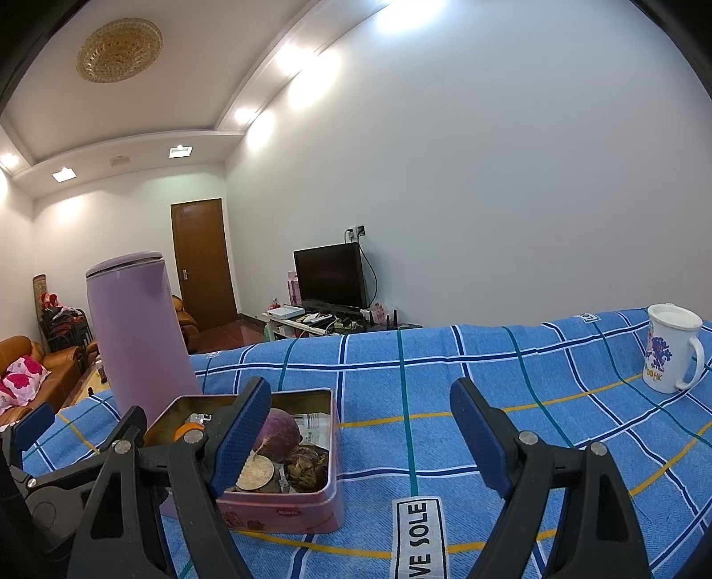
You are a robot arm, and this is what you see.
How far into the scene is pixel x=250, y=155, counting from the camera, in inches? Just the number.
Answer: 117.3
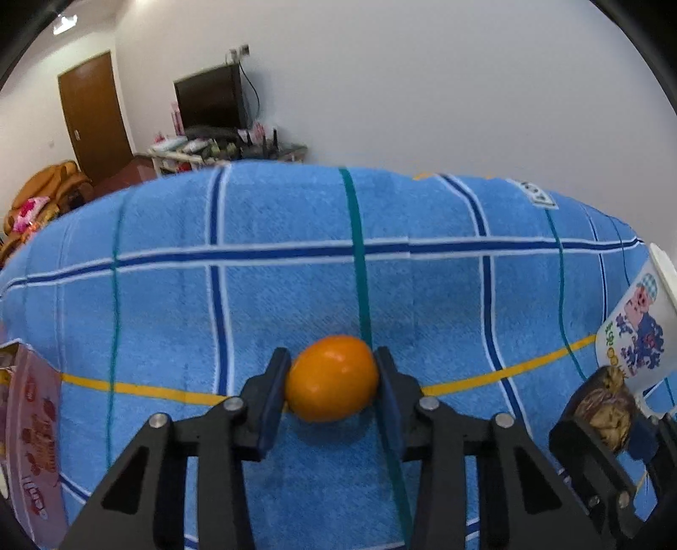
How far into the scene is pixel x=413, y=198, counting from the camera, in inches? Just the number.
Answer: 5.5
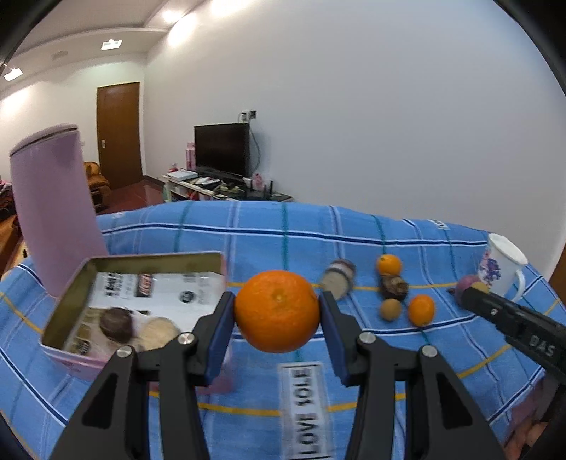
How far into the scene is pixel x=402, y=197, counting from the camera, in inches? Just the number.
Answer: 43.7
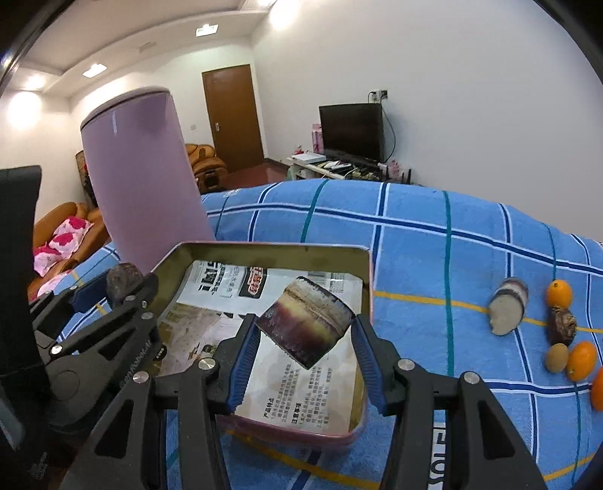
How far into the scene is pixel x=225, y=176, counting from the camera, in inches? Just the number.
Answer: 114.7
